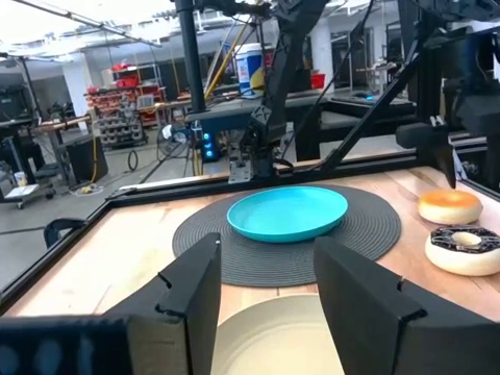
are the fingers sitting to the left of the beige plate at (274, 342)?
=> yes
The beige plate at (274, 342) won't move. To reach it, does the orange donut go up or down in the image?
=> down
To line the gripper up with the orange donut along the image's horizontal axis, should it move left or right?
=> right
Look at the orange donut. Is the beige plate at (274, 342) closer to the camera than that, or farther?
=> closer
